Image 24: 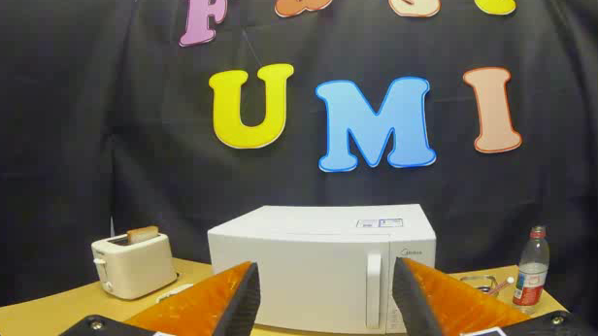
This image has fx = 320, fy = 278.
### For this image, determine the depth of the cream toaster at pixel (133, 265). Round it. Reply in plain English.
Estimated at 0.67 m.

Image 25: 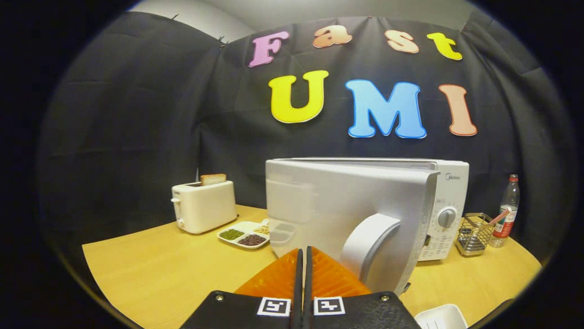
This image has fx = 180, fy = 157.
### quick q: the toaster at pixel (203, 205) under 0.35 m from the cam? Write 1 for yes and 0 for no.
0

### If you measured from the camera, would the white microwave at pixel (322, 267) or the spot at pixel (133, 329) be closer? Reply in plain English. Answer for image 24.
The spot at pixel (133, 329) is the nearer one.

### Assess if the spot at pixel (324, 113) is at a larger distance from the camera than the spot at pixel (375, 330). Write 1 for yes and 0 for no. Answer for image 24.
1

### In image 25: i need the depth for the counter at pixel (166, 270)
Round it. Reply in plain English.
It's about 0.25 m away.

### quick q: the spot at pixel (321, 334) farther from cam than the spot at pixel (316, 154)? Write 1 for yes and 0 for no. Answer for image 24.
0

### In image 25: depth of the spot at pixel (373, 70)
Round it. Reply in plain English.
Close to 0.69 m.

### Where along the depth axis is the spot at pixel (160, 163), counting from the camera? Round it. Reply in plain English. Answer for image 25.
I'd say 0.77 m.

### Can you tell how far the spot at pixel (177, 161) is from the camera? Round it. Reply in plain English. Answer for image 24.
Roughly 1.06 m from the viewpoint.

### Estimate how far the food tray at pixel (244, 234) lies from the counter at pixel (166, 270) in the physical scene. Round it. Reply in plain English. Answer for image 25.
Somewhere around 0.26 m.

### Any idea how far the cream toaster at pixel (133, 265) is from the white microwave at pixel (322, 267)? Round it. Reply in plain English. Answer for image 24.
0.48 m or so.

